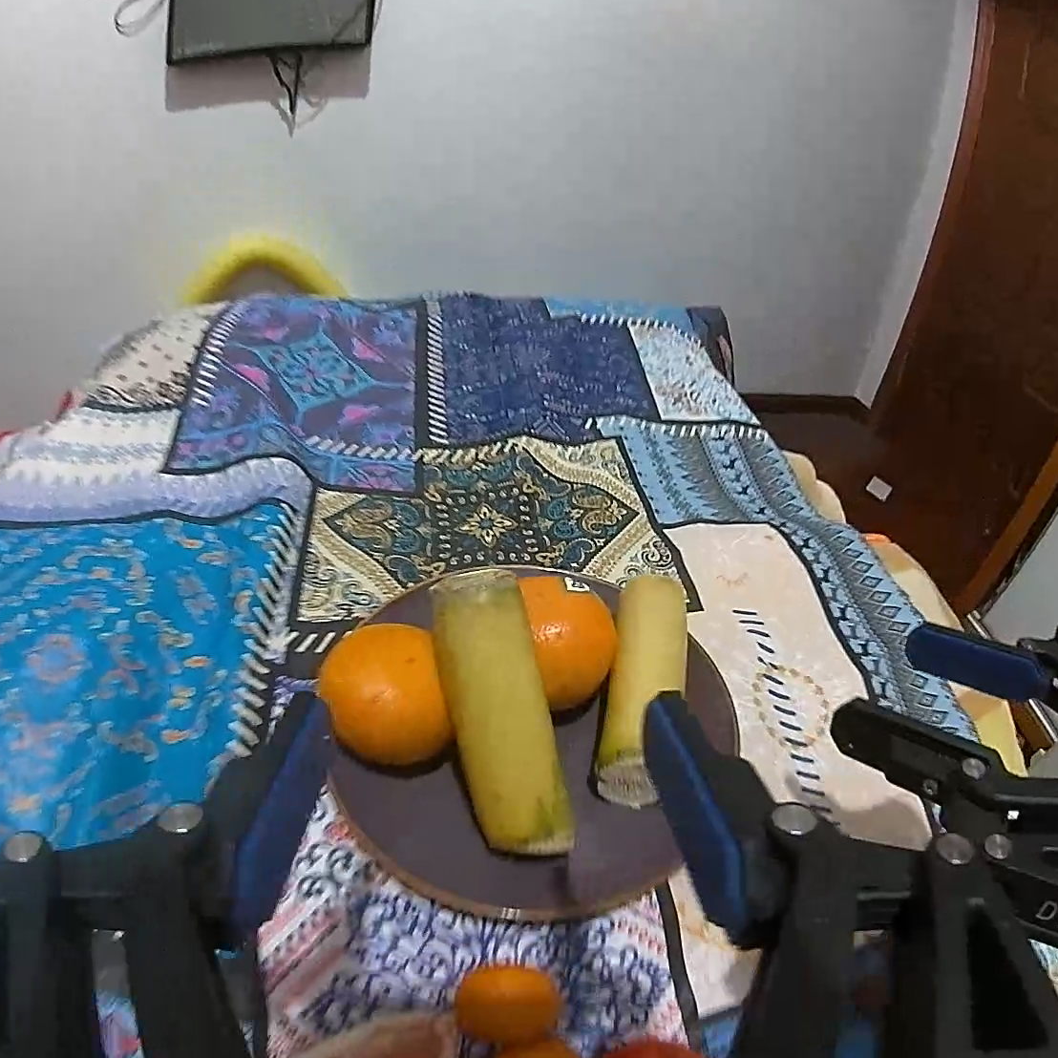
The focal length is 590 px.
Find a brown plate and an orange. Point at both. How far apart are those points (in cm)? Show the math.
Brown plate: pixel (417, 825), depth: about 22.0 cm
Orange: pixel (380, 687), depth: about 22.6 cm
Gap across the image: about 6.0 cm
Depth gap = 22.6 - 22.0 = 0.6 cm
Distance = sqrt(gap across the image^2 + depth gap^2) = sqrt(6.0^2 + 0.6^2) = 6.0 cm
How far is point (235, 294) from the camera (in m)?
1.085
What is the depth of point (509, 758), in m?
0.207
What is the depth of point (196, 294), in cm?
105.1
